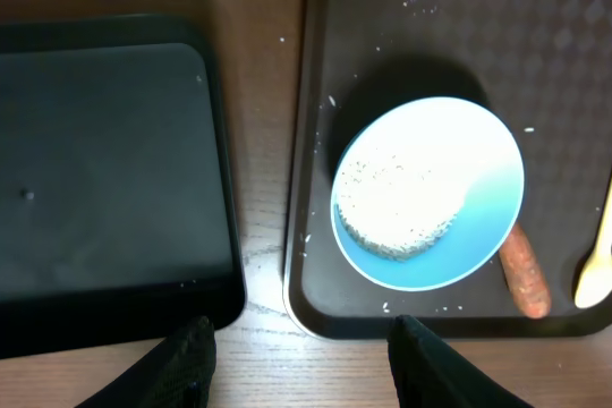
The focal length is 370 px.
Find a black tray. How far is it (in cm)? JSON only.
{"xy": [81, 265], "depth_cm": 25.4}
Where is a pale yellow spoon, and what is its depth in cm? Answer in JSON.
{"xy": [598, 275], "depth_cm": 30.8}
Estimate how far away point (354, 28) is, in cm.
22.8
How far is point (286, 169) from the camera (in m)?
0.253
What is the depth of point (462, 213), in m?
0.261
